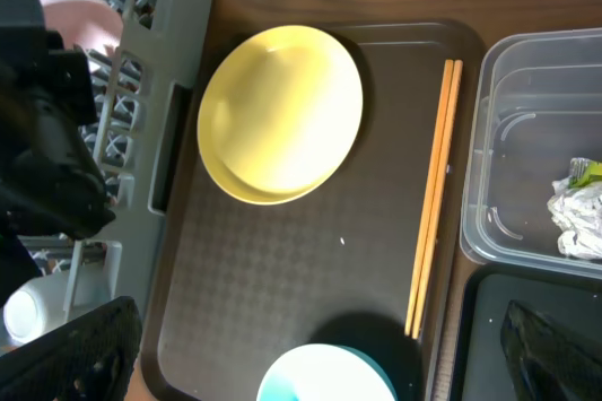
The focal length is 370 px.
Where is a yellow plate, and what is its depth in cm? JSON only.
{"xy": [280, 111], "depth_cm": 38.5}
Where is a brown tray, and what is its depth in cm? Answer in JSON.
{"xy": [268, 288], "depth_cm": 36.1}
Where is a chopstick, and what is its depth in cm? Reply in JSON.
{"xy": [448, 118], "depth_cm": 31.5}
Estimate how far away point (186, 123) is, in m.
0.423
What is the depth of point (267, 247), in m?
0.368
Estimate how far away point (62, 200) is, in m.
0.208
